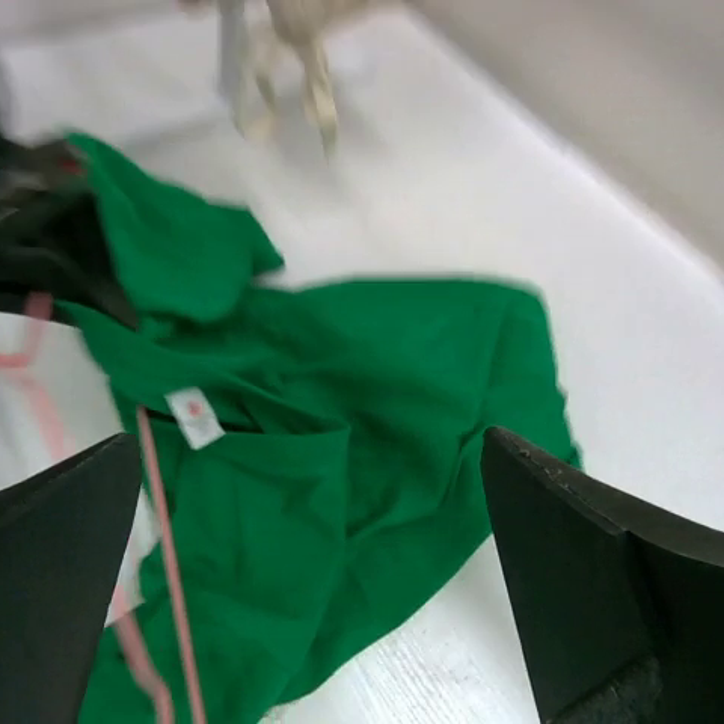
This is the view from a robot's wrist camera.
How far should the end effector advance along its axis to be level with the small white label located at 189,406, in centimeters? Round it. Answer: Approx. 13 cm
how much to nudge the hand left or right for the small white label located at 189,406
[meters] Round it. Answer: Left 0.08 m
